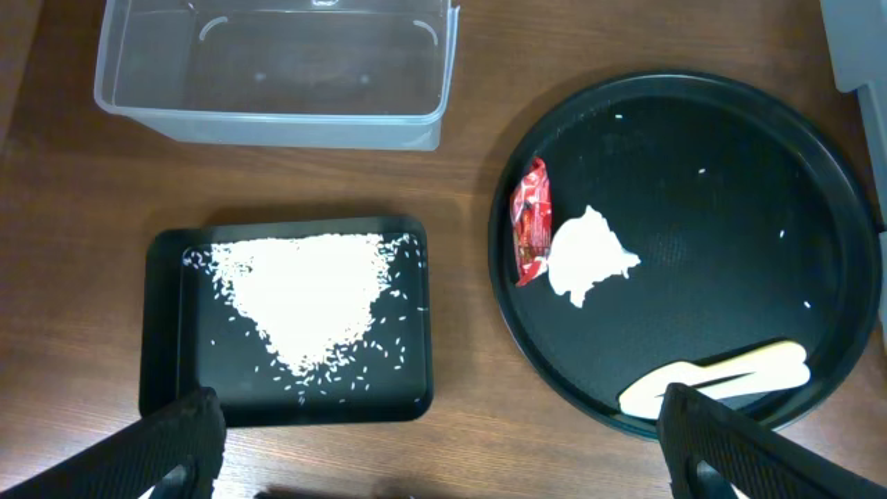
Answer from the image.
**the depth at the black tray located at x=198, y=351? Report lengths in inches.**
Approximately 17.4in

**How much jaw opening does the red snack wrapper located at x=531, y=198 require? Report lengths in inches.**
Approximately 1.4in

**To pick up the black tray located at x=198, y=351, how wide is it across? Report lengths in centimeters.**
Approximately 26.7cm

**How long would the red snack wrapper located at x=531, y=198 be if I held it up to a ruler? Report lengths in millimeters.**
Approximately 100mm

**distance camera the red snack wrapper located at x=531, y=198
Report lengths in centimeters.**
Approximately 42.2cm

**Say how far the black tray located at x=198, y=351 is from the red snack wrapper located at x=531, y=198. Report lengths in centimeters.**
Approximately 35.8cm

